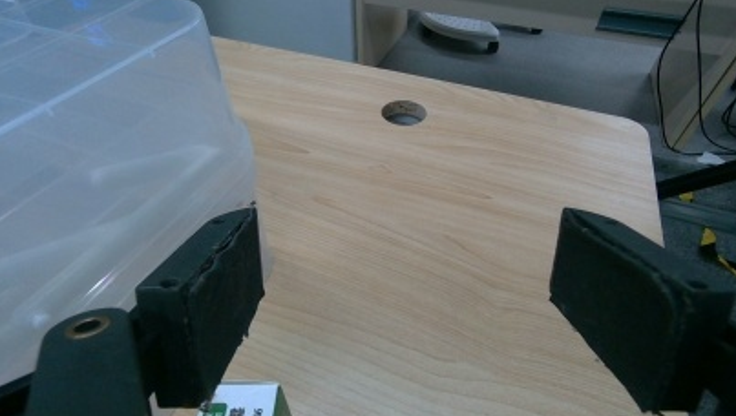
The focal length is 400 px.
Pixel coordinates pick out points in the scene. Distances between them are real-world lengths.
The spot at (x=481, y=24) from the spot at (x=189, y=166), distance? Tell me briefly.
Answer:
189.1 cm or so.
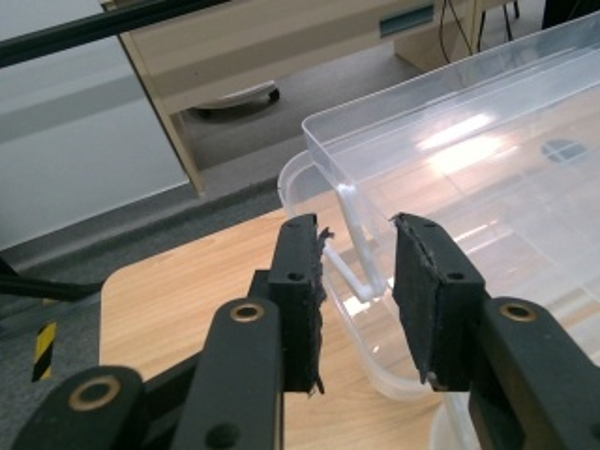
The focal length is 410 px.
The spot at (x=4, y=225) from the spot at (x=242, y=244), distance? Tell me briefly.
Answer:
126.8 cm or so.
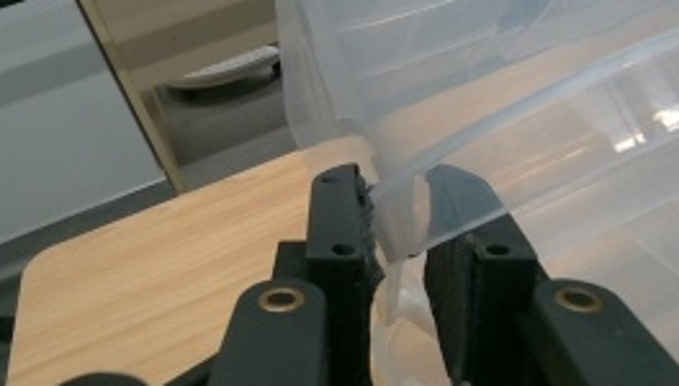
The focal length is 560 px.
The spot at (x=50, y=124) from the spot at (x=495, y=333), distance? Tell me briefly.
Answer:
145.1 cm or so.
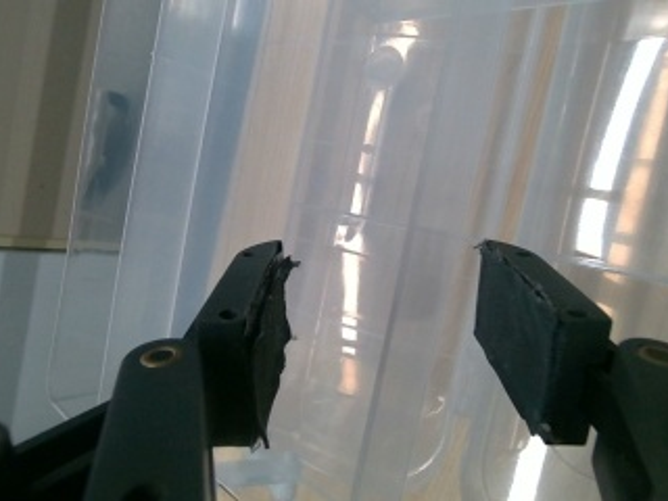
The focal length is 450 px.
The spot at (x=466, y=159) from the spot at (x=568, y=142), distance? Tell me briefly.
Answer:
6.0 cm or so.
